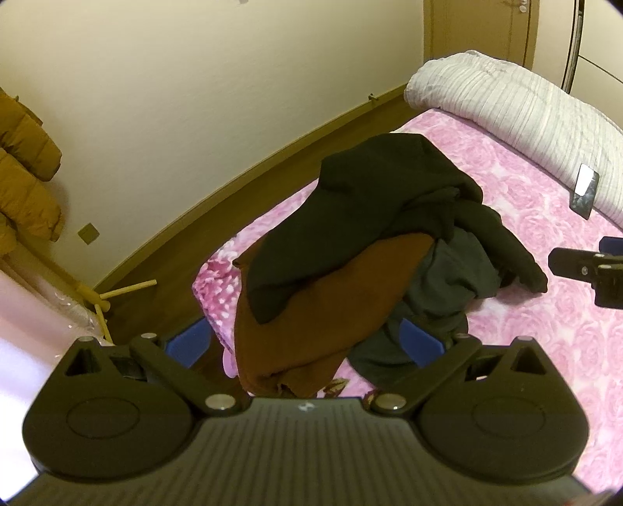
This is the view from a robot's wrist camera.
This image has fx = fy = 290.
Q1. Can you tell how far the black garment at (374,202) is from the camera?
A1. 47.4 cm

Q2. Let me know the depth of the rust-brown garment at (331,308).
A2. 44.4 cm

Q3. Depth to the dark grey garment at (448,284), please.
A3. 41.3 cm

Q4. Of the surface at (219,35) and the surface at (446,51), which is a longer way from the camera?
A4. The surface at (446,51)

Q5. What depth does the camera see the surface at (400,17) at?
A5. 147.7 cm

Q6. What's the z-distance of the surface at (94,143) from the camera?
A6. 88.9 cm

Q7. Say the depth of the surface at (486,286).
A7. 40.5 cm

